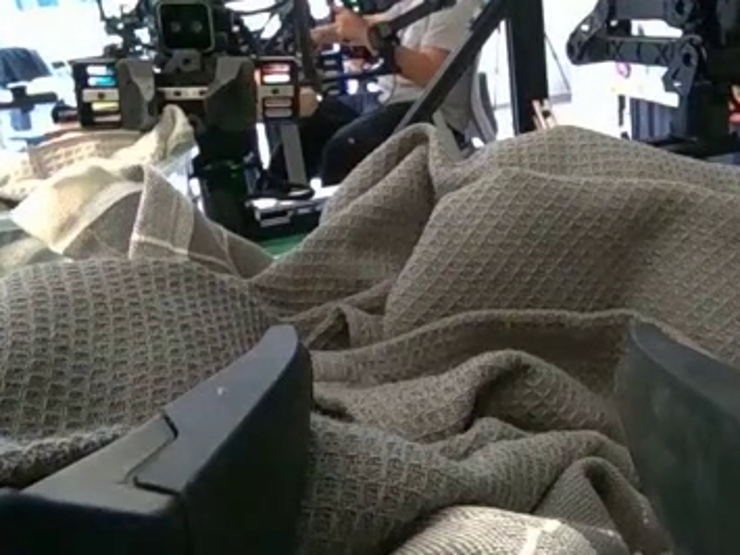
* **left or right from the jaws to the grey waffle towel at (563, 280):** Right.
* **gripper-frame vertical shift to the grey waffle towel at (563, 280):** Down by 0.034 meters.
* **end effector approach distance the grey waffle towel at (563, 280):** 0.114 meters.
